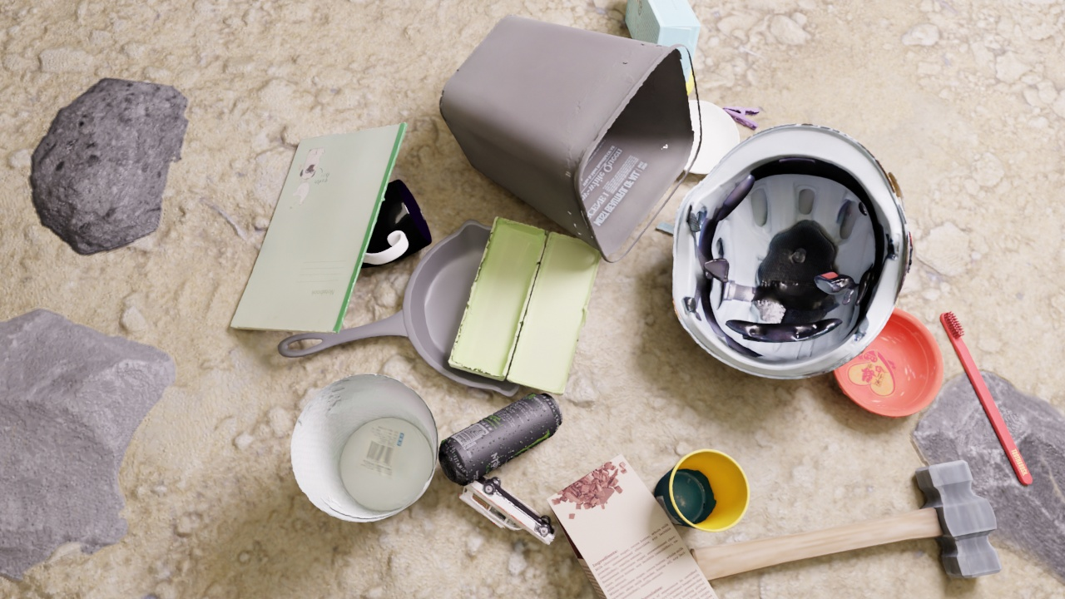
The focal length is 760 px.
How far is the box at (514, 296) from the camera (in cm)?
86.4
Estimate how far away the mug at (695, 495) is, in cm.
78.7
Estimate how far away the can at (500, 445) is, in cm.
81.2
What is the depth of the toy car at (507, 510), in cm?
81.5
